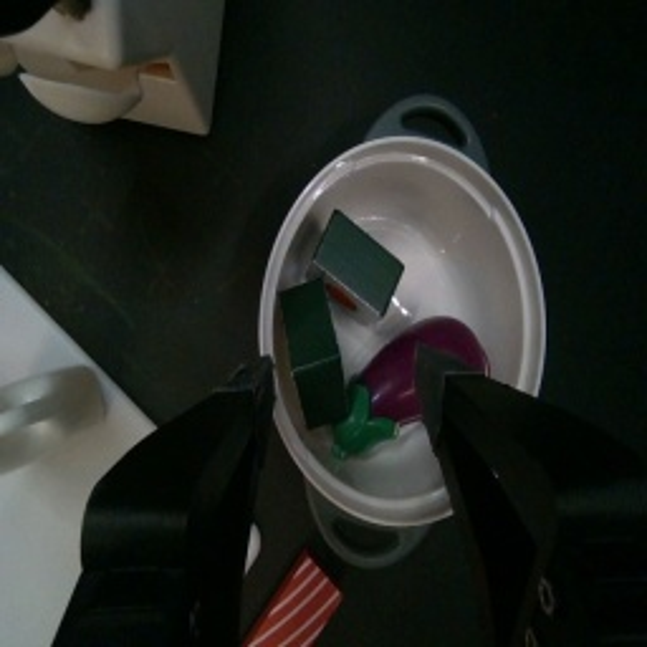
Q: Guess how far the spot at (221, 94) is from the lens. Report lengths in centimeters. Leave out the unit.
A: 28.4
